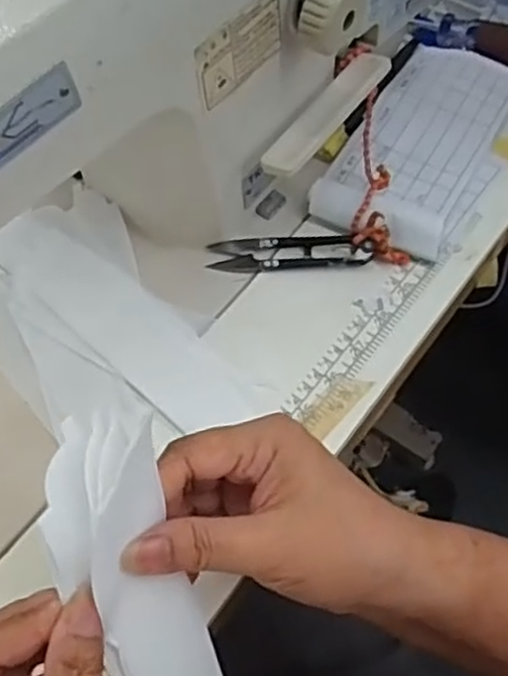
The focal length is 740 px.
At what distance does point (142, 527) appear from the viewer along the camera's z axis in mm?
291

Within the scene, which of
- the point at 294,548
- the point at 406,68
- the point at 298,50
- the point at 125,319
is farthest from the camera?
the point at 406,68

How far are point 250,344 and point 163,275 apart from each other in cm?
7.3

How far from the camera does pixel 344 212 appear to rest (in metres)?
0.465

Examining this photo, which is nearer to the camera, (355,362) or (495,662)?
(495,662)

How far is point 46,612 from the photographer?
0.279 meters

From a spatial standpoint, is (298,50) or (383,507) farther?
(298,50)

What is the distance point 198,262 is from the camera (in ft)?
1.534

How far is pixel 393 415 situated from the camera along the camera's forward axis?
113.1 cm

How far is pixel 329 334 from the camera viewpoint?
43.9 centimetres

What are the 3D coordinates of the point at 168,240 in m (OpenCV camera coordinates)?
(-0.055, -0.063, 0.470)

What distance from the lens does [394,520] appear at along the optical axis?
314 mm

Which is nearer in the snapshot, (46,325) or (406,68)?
(46,325)

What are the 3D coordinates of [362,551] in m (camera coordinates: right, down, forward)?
(0.044, 0.086, 0.304)

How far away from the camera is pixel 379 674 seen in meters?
0.481

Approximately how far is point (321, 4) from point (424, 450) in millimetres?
858

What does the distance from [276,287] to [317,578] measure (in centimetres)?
20.1

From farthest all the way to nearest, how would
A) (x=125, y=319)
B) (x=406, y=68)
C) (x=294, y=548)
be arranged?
1. (x=406, y=68)
2. (x=125, y=319)
3. (x=294, y=548)

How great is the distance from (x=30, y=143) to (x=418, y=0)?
11.61 inches

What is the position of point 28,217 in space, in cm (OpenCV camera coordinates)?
(-14.6, -7.8, 47.4)

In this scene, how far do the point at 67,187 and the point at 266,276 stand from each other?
0.153 metres

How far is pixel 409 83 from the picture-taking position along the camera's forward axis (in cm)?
51.6

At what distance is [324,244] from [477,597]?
0.229 m
